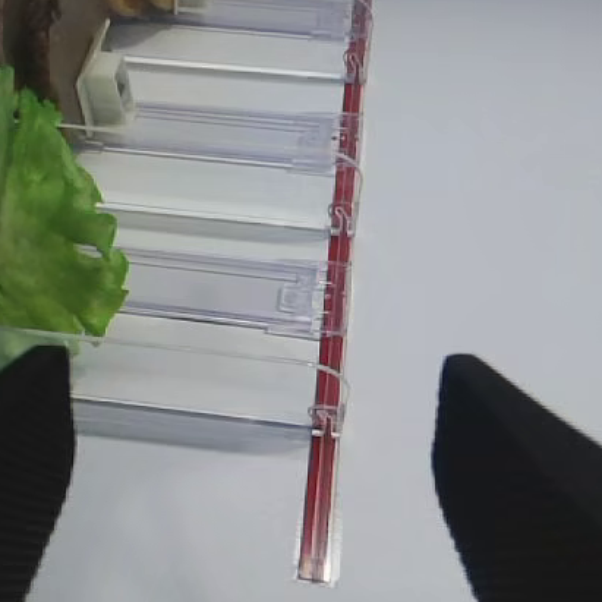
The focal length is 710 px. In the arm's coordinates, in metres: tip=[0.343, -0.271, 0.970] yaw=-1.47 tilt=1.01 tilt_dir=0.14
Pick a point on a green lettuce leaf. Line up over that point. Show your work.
Green lettuce leaf: at (13, 230)
Going straight down, the gripper lands at: (288, 589)
Error right in the image ≈ -0.106 m
Error up in the image ≈ 0.118 m
Image right, in the arm's axes = (cos(yaw), sin(yaw)) = (cos(-1.47), sin(-1.47)) = (0.101, -0.995)
Image up, in the arm's axes = (-sin(yaw), cos(yaw)) = (0.995, 0.101)
Move = error right × image right + error up × image up = -0.106 × (0.101, -0.995) + 0.118 × (0.995, 0.101) = (0.107, 0.117) m
Target = tip + move = (0.343, -0.271) + (0.107, 0.117) = (0.450, -0.154) m
Distance to move = √(0.107² + 0.117²) = 0.159 m
Lined up before moving (within 0.02 m)? 0.159 ≥ 0.02, so no
